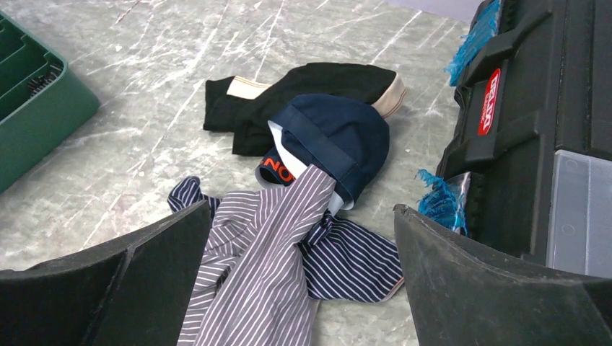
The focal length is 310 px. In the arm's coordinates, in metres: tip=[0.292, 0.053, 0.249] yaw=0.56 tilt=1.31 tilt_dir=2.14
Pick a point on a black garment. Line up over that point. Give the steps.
Black garment: pixel (360, 82)
Where the gripper would land: (318, 271)
Gap right in the picture ≈ 0.056 m
Gap up in the picture ≈ 0.223 m
Picture right, in the arm's axes = (cos(yaw), sin(yaw)) = (cos(0.56), sin(0.56)) = (0.847, 0.531)
Picture up, in the arm's axes = (-sin(yaw), cos(yaw)) = (-0.531, 0.847)
Move = gap right × picture right + gap up × picture up = 0.056 × (0.847, 0.531) + 0.223 × (-0.531, 0.847) = (-0.071, 0.219) m
Target = tip + move = (0.292, 0.053) + (-0.071, 0.219) = (0.221, 0.272) m
Length of the move = √((-0.071)² + 0.219²) = 0.230 m
Lined up before the move (within 0.02 m)? 0.230 ≥ 0.02, so no
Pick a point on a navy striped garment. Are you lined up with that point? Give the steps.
Navy striped garment: pixel (349, 256)
Where the gripper would land: (318, 271)
Gap right in the picture ≈ 0.034 m
Gap up in the picture ≈ 0.017 m
Picture right, in the arm's axes = (cos(yaw), sin(yaw)) = (cos(0.56), sin(0.56)) = (0.847, 0.531)
Picture up, in the arm's axes = (-sin(yaw), cos(yaw)) = (-0.531, 0.847)
Move = gap right × picture right + gap up × picture up = 0.034 × (0.847, 0.531) + 0.017 × (-0.531, 0.847) = (0.020, 0.032) m
Target = tip + move = (0.292, 0.053) + (0.020, 0.032) = (0.312, 0.085) m
Length of the move = √(0.020² + 0.032²) = 0.038 m
Lined up (within 0.02 m)? 0.038 ≥ 0.02, so no
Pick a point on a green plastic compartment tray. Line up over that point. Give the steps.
Green plastic compartment tray: pixel (45, 112)
Where the gripper would land: (318, 271)
Gap right in the picture ≈ -0.361 m
Gap up in the picture ≈ 0.202 m
Picture right, in the arm's axes = (cos(yaw), sin(yaw)) = (cos(0.56), sin(0.56)) = (0.847, 0.531)
Picture up, in the arm's axes = (-sin(yaw), cos(yaw)) = (-0.531, 0.847)
Move = gap right × picture right + gap up × picture up = -0.361 × (0.847, 0.531) + 0.202 × (-0.531, 0.847) = (-0.413, -0.021) m
Target = tip + move = (0.292, 0.053) + (-0.413, -0.021) = (-0.121, 0.032) m
Length of the move = √((-0.413)² + (-0.021)²) = 0.414 m
Lined up before the move (within 0.02 m)? 0.414 ≥ 0.02, so no
